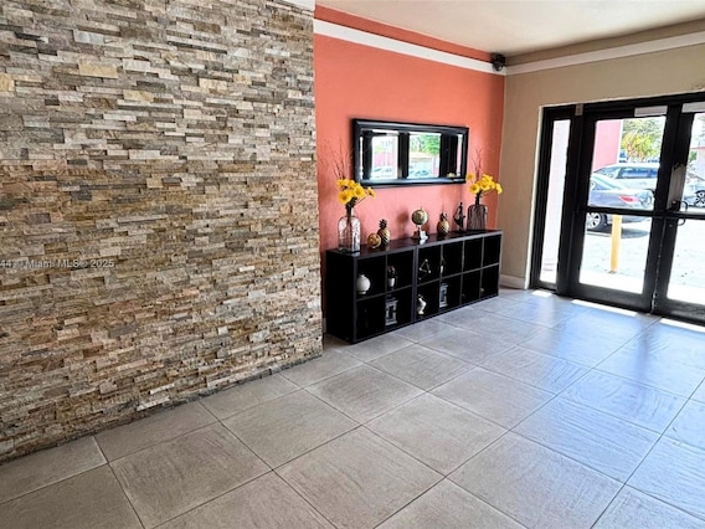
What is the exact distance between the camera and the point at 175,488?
2025 millimetres

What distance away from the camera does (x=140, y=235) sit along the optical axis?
8.03 feet

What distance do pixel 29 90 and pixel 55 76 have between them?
133 millimetres

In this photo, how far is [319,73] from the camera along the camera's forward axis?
134 inches

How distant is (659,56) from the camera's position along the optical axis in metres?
3.81

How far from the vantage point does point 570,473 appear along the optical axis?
6.86 ft

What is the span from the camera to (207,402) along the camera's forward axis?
277cm

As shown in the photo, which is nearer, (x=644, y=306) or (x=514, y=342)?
(x=514, y=342)

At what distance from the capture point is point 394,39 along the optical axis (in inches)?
150

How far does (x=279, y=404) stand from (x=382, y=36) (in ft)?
10.1

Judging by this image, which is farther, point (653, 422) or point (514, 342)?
point (514, 342)

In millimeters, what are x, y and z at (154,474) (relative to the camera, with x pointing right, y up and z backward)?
(-958, -1017, -2113)

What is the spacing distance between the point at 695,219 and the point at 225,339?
4.13 m

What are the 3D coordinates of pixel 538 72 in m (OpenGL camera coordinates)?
(1.96, 2.02, -4.61)

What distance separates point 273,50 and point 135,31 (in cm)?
84

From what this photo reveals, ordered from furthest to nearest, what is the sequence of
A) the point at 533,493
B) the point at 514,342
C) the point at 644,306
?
the point at 644,306 > the point at 514,342 > the point at 533,493

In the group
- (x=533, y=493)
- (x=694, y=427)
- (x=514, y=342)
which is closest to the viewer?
(x=533, y=493)

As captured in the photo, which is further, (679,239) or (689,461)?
(679,239)

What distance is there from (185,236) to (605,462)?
2.56 metres

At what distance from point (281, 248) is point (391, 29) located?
222 cm

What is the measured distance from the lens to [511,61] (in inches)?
189

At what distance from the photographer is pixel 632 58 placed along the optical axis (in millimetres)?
3958

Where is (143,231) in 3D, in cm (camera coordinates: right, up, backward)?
(-117, 18, -245)
